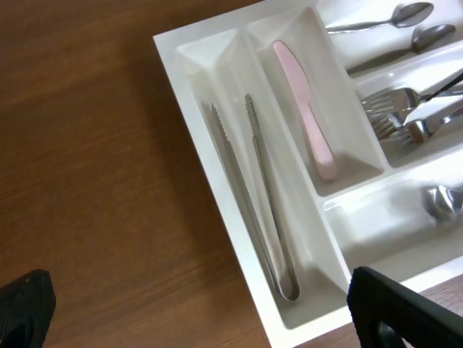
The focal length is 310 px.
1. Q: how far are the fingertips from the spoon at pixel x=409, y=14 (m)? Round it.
0.45 m
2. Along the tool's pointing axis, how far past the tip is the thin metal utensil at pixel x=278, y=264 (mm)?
192 mm
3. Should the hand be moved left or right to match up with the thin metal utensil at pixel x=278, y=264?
right
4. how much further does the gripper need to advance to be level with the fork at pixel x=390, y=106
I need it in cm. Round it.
29 cm
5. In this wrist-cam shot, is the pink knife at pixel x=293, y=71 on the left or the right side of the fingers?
right
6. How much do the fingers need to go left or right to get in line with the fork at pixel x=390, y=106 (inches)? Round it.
right: 9 in
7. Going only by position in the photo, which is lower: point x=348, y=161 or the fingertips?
the fingertips
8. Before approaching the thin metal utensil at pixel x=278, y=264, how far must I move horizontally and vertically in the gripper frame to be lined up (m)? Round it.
right: 0.08 m / down: 0.17 m
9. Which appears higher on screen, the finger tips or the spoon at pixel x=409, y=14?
the spoon at pixel x=409, y=14
